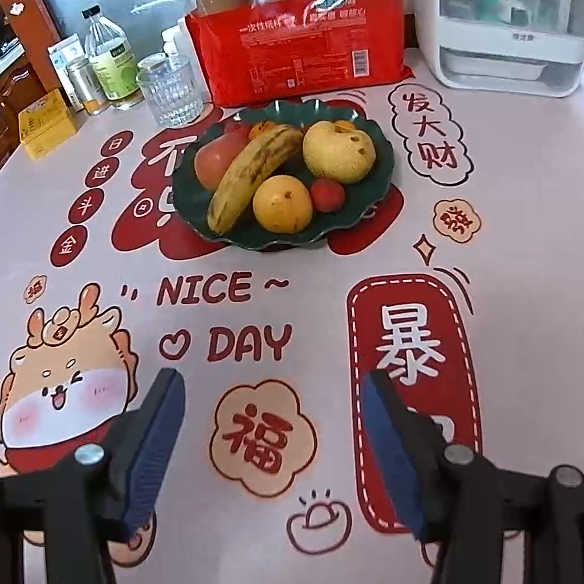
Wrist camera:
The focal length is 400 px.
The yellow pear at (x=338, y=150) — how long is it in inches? Around 2.8 inches
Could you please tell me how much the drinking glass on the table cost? I'm sorry, but the photo can't show what the glass cost.
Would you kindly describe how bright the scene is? Fairly bright and evenly lit.
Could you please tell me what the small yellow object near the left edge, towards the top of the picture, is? It is a small yellow box.
